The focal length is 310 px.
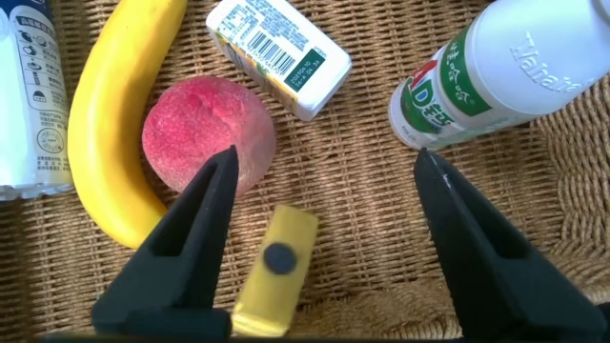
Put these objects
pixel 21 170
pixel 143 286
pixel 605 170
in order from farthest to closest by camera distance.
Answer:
1. pixel 605 170
2. pixel 21 170
3. pixel 143 286

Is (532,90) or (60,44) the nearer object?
(532,90)

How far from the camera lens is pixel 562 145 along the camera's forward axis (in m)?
0.209

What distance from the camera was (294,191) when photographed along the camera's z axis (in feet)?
0.699

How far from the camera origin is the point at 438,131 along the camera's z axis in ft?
0.559

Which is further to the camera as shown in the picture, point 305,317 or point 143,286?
point 305,317

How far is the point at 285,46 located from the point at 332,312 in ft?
0.524

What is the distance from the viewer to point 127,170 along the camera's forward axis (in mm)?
178

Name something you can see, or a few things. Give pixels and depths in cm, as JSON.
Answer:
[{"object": "banana", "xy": [110, 114], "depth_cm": 17.5}, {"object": "white bottle", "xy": [496, 81], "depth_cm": 11.9}, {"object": "white carton", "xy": [281, 52], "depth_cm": 17.5}]

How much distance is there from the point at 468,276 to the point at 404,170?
0.457 feet

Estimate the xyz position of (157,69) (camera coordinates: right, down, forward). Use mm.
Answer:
(-92, -67, 195)

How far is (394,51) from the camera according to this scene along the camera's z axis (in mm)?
225

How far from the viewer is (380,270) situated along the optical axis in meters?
0.210

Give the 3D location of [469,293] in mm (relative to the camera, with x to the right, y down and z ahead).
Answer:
(45, 32, 84)

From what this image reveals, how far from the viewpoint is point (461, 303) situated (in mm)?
88

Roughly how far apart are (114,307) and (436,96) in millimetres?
154

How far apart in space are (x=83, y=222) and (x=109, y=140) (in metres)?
0.068

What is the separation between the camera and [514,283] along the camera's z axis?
0.230ft
